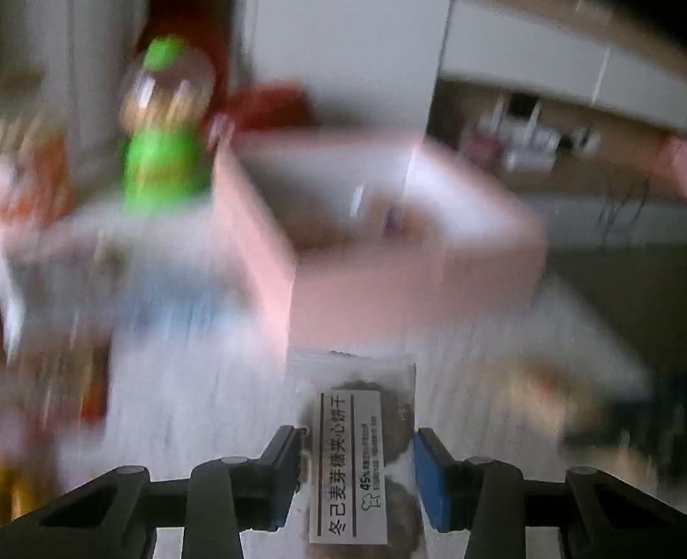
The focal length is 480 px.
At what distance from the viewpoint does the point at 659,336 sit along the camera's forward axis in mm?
1319

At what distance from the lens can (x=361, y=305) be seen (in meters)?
0.277

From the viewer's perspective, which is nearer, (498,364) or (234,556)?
(234,556)

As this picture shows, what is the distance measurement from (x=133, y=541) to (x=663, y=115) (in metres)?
1.892

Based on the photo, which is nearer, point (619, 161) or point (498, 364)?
point (498, 364)

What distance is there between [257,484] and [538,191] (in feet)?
4.884

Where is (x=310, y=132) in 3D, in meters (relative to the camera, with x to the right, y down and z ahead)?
(-0.052, -0.228, 0.713)

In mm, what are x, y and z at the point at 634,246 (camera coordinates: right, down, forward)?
(1232, -168, 1755)

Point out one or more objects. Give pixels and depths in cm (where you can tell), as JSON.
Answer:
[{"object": "pink box", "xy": [396, 281], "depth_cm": 27.8}, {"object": "clear cookie packet", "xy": [356, 452]}]

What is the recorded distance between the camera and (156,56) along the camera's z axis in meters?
0.367

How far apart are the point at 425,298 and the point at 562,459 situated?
0.428 ft

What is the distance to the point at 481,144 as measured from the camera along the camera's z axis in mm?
1391

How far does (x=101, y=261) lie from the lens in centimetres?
30.1

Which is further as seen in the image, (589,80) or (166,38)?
(589,80)

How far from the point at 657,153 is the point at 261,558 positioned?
2.340 metres

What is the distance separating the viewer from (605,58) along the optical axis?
1162 millimetres

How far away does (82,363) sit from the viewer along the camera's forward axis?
247 millimetres

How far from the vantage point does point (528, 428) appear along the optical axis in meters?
0.258
